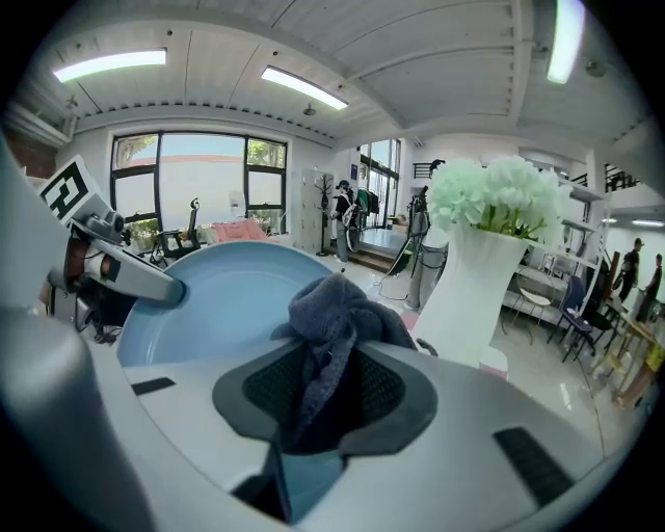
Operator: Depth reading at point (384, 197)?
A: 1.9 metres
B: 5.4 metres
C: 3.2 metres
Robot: B: 5.4 metres
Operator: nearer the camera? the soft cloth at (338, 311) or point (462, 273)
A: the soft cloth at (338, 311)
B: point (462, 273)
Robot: A: the soft cloth at (338, 311)
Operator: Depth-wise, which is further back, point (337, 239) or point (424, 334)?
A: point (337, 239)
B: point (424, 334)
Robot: A: point (337, 239)
